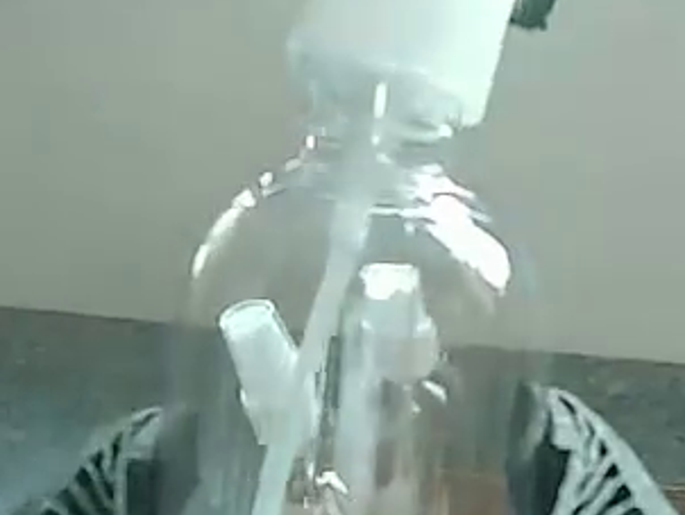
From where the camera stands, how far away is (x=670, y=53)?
441mm

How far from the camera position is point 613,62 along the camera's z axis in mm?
452

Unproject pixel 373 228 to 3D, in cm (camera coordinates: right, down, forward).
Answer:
(0.3, -0.3, 11.2)

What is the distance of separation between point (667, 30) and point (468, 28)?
35.5cm

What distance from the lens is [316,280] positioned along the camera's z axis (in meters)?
0.112

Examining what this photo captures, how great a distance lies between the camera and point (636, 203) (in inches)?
18.52

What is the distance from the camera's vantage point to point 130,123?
0.560 metres

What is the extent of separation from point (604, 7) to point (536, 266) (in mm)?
130

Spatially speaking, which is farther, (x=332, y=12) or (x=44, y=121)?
(x=44, y=121)

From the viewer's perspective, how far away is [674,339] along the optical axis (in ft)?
1.599

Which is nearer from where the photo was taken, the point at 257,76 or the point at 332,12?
the point at 332,12

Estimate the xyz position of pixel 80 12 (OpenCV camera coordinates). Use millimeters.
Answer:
(-138, -130, 545)

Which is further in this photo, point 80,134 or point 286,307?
point 80,134

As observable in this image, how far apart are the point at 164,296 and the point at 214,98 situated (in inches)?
5.05

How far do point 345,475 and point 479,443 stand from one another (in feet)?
0.051

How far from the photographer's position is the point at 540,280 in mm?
503

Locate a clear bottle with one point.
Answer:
[359,366]

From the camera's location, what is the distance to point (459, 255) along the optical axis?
113 mm
